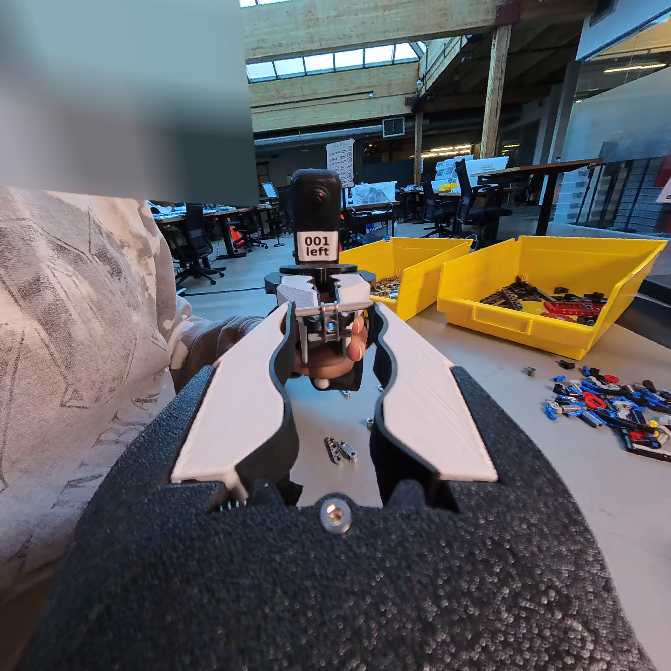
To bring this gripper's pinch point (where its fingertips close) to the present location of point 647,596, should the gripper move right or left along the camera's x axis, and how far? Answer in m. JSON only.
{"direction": "right", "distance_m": 0.174}

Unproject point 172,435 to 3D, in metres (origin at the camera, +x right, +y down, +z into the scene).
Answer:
(-0.041, 0.025, 0.071)

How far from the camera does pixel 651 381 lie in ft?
1.015

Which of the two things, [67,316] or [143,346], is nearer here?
[67,316]

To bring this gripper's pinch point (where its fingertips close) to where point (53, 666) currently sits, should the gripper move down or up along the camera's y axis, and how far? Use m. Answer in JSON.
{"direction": "down", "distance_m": 0.060}

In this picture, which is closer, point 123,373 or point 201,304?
point 123,373

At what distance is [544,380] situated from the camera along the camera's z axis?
33.0cm

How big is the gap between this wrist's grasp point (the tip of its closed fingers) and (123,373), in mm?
186

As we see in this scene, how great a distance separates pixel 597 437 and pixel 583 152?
21.158 ft

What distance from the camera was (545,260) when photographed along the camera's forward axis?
568 mm

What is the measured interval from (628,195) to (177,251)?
20.921 ft

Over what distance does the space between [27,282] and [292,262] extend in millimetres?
4372

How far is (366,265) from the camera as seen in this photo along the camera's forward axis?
689mm

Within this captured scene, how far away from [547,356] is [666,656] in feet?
0.960

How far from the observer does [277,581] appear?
0.044 metres

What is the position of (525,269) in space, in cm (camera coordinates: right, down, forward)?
(40.4, -14.0, 60.0)

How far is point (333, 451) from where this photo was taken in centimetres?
26.3

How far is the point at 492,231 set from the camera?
353.3cm

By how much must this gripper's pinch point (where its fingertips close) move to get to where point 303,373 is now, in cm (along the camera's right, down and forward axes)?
(-3.0, 5.0, 11.3)

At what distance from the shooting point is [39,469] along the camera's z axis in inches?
6.21

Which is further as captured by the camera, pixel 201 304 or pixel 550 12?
pixel 550 12

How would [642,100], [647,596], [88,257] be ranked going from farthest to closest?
[642,100], [88,257], [647,596]

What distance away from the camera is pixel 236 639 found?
39 millimetres

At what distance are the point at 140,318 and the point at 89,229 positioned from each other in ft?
0.250

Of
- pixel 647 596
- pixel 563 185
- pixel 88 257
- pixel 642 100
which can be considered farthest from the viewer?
pixel 563 185

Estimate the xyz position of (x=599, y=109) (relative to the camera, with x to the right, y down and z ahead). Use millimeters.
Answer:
(3969, -3406, 4238)

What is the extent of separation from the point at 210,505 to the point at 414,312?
1.653 ft
